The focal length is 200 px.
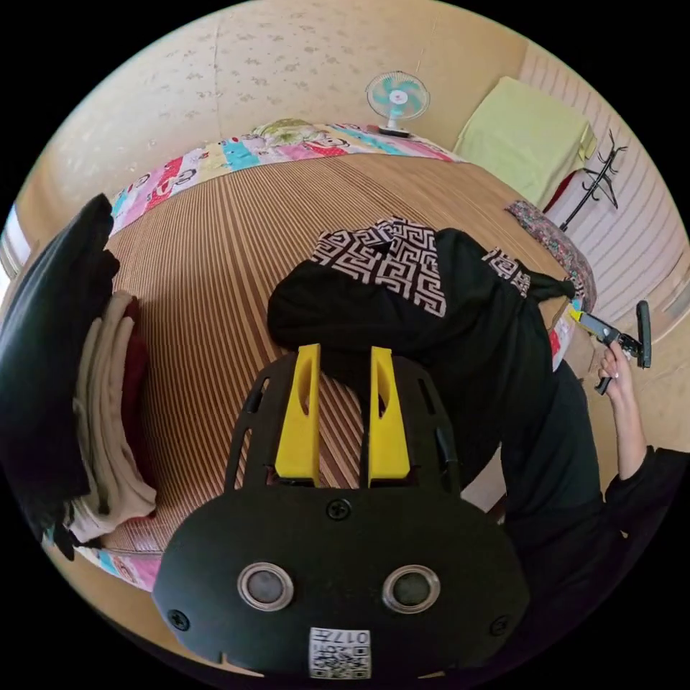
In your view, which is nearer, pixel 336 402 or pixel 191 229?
pixel 336 402

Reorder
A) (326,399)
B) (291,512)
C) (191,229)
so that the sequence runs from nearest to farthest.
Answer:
(291,512), (326,399), (191,229)

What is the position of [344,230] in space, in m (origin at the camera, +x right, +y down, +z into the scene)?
(-0.005, -0.186, 0.277)

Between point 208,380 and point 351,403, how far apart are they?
0.15 meters

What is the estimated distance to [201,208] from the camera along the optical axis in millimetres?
304

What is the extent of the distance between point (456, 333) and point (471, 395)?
0.07m

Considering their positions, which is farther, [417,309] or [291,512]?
[417,309]

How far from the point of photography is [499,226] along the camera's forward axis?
39.3 cm

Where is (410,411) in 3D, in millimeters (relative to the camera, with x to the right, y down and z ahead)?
(27, 25, 81)

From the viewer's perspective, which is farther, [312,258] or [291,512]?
[312,258]

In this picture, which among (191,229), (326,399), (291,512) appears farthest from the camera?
(191,229)

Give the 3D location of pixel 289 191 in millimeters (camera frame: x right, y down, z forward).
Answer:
(-125, -345, 344)

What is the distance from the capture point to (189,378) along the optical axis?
0.592 ft

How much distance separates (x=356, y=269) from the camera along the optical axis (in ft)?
0.79

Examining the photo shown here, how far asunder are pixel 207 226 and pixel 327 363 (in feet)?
1.16

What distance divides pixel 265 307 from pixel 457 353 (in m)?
0.23

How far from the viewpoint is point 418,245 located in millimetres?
284

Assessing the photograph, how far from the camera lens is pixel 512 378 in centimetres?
21.0

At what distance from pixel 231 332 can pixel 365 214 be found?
1.004 ft

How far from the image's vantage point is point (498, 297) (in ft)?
0.81

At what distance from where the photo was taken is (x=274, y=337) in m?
0.21

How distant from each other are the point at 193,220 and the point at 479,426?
58.3cm

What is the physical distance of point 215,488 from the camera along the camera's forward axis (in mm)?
140
